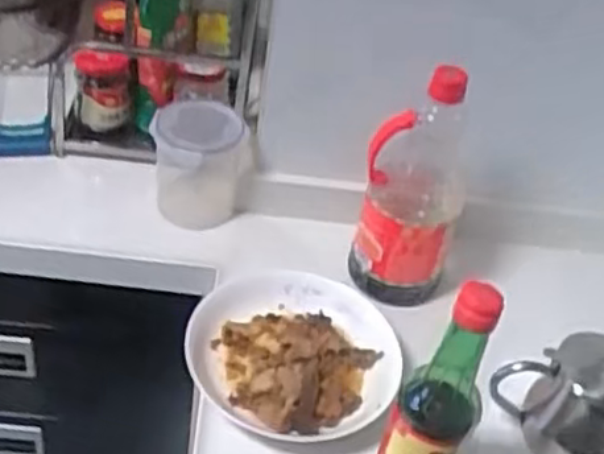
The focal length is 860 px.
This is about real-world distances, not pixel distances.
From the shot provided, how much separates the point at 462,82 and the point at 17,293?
0.590 metres

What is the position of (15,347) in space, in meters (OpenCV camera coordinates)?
(-0.379, 0.160, 1.116)

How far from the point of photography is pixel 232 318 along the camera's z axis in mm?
884

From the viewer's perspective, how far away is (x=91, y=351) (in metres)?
1.106

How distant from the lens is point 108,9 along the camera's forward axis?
1189 mm

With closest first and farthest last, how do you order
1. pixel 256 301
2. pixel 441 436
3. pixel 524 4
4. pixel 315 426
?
pixel 441 436 < pixel 315 426 < pixel 256 301 < pixel 524 4

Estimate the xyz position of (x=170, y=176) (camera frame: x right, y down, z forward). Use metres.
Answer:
(-0.162, -0.063, 1.058)

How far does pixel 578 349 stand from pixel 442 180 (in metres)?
0.226

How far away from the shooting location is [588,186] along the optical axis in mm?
1194

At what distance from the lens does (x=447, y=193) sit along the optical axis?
938mm

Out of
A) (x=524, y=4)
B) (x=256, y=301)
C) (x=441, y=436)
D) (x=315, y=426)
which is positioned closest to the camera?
(x=441, y=436)

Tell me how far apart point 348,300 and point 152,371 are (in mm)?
349

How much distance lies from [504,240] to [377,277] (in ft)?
0.702

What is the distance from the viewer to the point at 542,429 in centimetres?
81.0

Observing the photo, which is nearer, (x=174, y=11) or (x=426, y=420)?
(x=426, y=420)

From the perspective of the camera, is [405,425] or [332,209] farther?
[332,209]

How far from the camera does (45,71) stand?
118.4cm

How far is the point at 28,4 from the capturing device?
43.63 inches

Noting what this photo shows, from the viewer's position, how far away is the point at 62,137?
3.560 ft

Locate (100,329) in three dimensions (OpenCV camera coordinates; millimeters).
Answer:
(-253, 129, 1068)

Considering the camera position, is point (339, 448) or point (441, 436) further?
point (339, 448)

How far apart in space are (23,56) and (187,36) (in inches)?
10.64

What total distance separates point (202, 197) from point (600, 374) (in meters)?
0.490
